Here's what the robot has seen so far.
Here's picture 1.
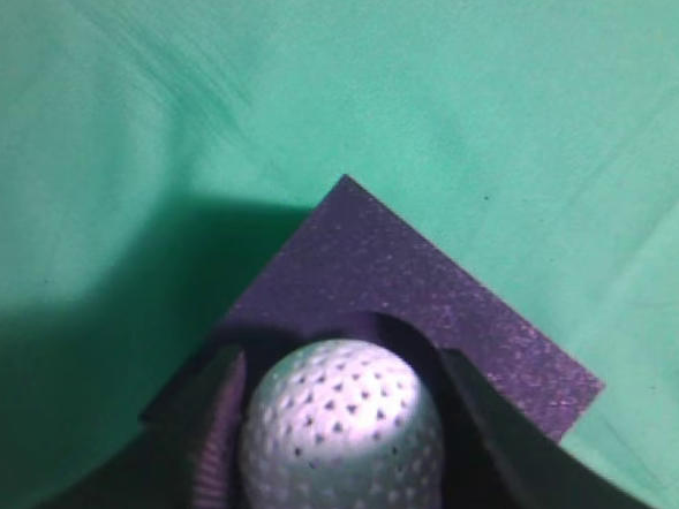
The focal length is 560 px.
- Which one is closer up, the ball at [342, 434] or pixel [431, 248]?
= ball at [342, 434]
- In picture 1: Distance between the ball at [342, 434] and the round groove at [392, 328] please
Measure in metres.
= 0.049
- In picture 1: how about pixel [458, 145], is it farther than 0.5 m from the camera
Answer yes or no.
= No.
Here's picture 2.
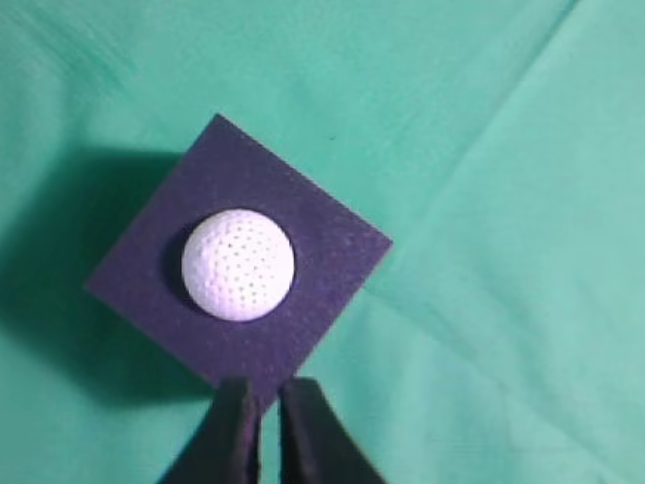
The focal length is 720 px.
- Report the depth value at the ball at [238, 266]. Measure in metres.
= 0.245
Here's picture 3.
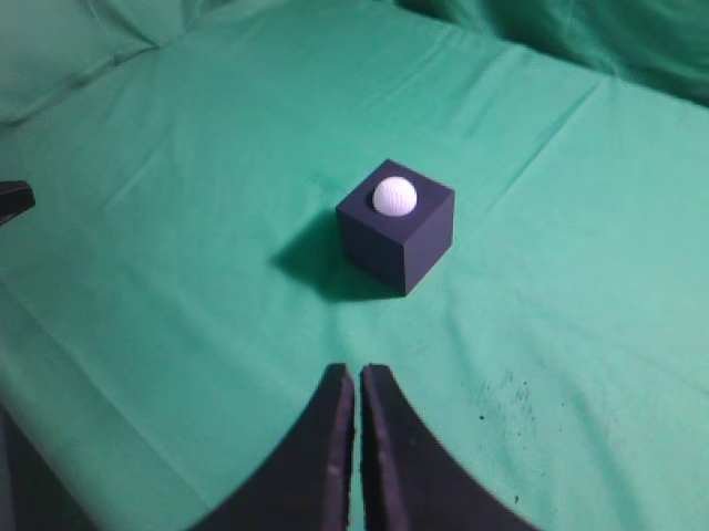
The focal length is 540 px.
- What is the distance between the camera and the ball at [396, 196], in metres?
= 0.490
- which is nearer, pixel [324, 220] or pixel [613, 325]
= pixel [613, 325]
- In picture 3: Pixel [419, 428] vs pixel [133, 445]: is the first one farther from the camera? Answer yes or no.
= No.
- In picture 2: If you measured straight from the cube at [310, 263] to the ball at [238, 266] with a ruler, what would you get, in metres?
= 0.027
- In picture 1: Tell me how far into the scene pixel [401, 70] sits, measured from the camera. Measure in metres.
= 0.229
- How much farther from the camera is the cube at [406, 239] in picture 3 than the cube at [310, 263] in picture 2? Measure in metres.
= 0.212
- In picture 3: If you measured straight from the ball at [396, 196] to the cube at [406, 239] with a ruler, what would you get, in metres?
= 0.044
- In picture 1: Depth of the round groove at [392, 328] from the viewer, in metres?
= 0.141
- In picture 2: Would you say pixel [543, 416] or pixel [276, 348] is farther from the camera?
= pixel [543, 416]
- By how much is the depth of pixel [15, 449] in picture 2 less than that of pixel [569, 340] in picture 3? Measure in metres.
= 0.148
